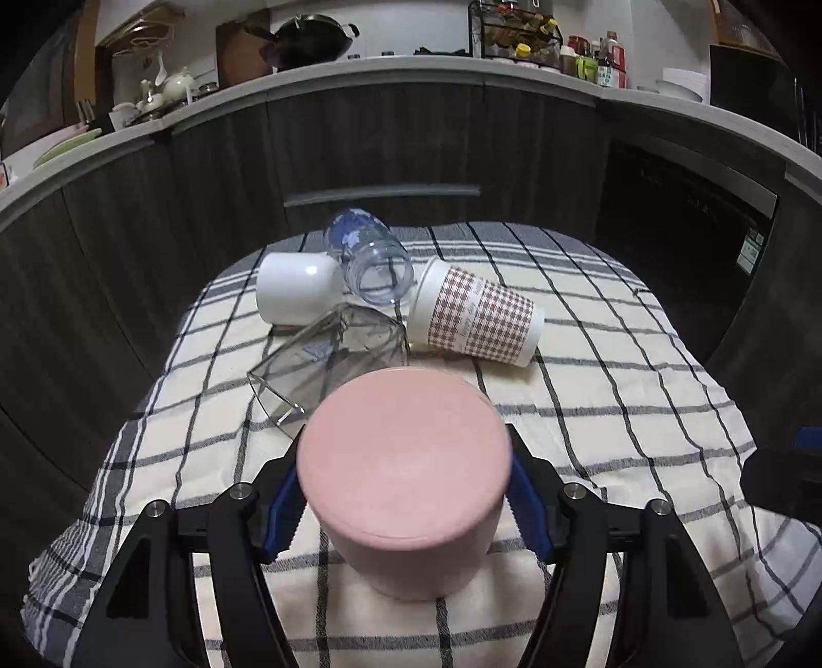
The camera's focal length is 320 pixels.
In a depth map coloured red for near and blue for far, would the pink cup @ column 404, row 458 be redder than the brown-checked paper cup @ column 461, row 312? -> yes
A pointer held at the white cup @ column 298, row 286 should indicate the brown-checked paper cup @ column 461, row 312. Which way in the image does it aim horizontally, left or right? -> right
If you number the objects in this photo along a horizontal line so that the white cup @ column 298, row 286 gets a smaller number than the brown-checked paper cup @ column 461, row 312, do you start counting from the left or right? -> left
Ranked by vertical place in the image, with rank 1 nearest the top edge, which of the pink cup @ column 404, row 458 or the brown-checked paper cup @ column 461, row 312 has the lower-numbered rank? -> the brown-checked paper cup
